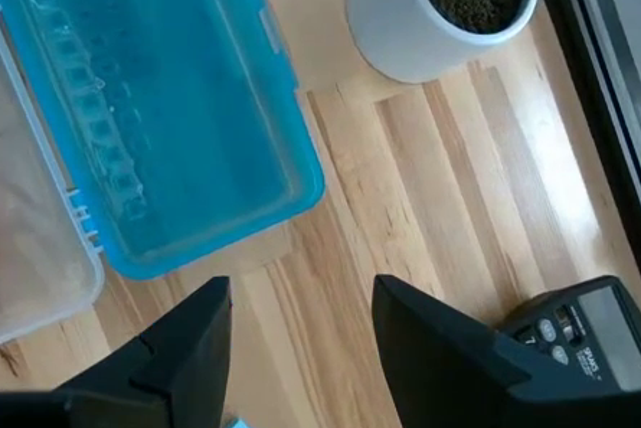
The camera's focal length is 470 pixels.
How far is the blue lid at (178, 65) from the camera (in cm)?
27.1
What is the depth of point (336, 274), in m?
0.314
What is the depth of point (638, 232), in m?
0.380
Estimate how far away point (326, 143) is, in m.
0.318
